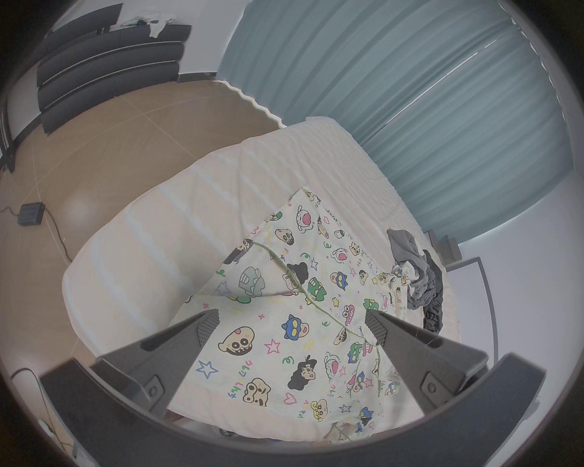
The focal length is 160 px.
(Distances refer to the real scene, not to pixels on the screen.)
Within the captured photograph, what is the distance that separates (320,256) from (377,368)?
0.341 meters

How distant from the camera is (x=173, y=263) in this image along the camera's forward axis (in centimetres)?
18.7

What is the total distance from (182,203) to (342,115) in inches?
57.13

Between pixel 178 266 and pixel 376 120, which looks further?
pixel 376 120

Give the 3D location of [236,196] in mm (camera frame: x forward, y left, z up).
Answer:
(292, 107, 71)

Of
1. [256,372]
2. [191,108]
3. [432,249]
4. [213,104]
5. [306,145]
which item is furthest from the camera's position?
[432,249]

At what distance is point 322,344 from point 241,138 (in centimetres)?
124.8

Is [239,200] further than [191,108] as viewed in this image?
No

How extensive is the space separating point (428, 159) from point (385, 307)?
1.410 meters

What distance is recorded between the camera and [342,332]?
11.38 inches

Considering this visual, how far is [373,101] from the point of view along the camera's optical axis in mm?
927

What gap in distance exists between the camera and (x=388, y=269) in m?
0.519

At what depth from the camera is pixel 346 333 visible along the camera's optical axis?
0.293 meters

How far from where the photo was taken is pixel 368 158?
1.008 metres

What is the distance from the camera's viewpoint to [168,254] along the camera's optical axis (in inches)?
7.35

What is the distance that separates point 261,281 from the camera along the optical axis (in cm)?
24.2

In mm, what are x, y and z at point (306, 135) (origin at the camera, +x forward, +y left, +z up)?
(601, -63, 417)

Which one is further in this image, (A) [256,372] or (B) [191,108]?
(B) [191,108]

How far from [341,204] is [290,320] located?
39.0cm

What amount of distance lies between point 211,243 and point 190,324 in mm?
183

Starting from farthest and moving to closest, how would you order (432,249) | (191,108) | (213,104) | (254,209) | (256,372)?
1. (432,249)
2. (213,104)
3. (191,108)
4. (254,209)
5. (256,372)

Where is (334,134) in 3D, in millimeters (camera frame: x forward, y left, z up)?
(820, -255, 587)

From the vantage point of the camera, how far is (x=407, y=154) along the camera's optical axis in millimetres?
1093
